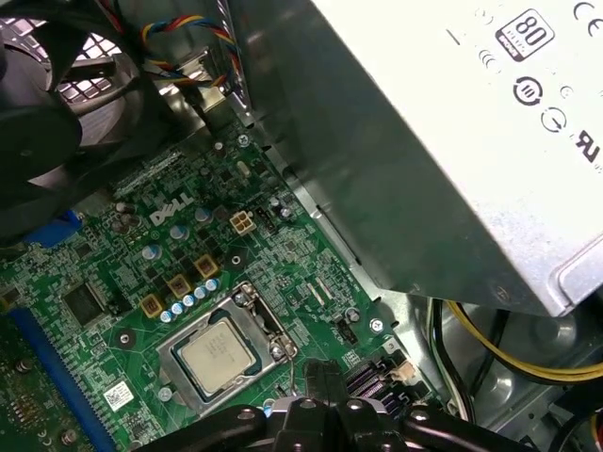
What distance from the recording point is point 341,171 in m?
0.14

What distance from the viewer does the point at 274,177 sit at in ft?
0.71

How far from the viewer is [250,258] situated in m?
0.21

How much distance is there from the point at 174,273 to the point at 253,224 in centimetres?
5.3

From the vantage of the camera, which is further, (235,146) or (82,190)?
(235,146)

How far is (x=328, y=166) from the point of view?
0.15m

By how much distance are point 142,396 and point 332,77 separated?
19.4 cm

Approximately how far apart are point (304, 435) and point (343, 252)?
145 mm

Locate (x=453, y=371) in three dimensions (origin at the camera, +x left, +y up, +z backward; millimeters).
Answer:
(-85, -80, -208)

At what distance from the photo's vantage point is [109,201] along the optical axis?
0.21 meters

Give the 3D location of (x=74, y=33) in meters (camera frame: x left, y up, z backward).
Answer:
(0.067, 0.058, -0.108)

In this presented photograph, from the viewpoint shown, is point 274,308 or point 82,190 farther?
point 274,308

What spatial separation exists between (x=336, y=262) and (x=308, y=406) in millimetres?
121

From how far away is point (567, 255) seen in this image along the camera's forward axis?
0.250 ft

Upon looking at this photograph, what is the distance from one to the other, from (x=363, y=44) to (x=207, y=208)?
0.15m

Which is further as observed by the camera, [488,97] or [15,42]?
[15,42]

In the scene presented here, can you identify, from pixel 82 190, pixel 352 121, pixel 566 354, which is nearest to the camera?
pixel 352 121

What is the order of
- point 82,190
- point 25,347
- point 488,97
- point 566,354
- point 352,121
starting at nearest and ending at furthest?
point 488,97
point 352,121
point 82,190
point 25,347
point 566,354

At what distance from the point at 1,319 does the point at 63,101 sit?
0.13 m

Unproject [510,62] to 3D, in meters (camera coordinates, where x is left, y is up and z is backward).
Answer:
(-0.046, 0.037, -0.081)

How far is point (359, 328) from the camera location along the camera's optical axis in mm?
212

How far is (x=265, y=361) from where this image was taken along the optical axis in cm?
20.4

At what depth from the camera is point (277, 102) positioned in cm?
16.2
